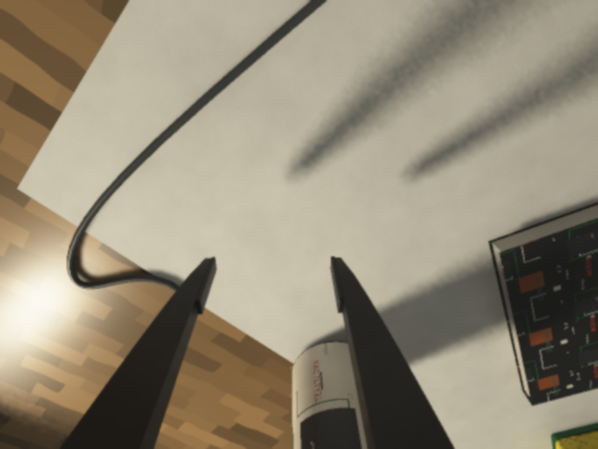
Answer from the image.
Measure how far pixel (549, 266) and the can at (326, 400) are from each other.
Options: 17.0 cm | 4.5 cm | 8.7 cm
17.0 cm
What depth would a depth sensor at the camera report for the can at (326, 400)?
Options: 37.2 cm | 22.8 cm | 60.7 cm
22.8 cm
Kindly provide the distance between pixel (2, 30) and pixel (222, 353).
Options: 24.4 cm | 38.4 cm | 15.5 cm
24.4 cm
